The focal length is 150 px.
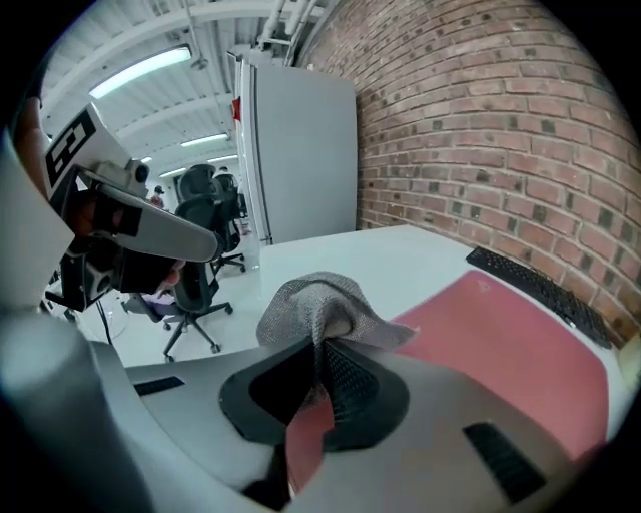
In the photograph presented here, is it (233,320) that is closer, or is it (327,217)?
(327,217)

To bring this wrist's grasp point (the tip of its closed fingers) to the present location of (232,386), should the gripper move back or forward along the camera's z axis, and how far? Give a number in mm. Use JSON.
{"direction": "back", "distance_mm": 62}

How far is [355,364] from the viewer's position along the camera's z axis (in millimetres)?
68

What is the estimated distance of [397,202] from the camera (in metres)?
0.63

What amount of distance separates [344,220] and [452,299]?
2.267 ft

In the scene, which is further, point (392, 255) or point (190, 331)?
point (190, 331)

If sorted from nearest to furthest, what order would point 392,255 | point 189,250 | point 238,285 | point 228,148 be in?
point 189,250 < point 392,255 < point 238,285 < point 228,148

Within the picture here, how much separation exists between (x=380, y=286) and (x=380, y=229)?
354 millimetres

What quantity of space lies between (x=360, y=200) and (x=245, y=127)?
70.6 cm

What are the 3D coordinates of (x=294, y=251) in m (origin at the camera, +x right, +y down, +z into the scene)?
(-0.065, -0.021, 0.383)

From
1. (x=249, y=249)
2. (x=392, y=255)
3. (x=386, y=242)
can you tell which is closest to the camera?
(x=392, y=255)

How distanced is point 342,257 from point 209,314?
4.574ft

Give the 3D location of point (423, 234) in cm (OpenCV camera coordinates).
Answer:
(36.9, -9.1, 47.8)

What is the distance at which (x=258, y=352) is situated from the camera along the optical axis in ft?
0.25

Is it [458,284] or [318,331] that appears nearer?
[318,331]

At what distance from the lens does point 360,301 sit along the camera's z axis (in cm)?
12.1

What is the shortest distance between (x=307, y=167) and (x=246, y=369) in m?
0.74

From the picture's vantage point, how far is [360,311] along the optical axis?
0.12m

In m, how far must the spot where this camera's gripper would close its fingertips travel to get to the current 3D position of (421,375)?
0.08

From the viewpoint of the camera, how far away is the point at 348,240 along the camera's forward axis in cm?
44.1

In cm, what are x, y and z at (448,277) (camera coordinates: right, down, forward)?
(25.4, 3.4, 24.7)

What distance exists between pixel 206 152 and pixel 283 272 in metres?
4.54

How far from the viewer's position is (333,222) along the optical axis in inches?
31.34

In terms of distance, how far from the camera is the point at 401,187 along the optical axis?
586 mm

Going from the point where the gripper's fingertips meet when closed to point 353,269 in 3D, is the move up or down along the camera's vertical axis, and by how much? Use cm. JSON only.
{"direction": "up", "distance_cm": 3.5}

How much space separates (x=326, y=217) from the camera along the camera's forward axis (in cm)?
76.7

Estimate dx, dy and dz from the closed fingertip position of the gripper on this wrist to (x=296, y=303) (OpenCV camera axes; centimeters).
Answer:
(-1.2, -1.8, 1.3)
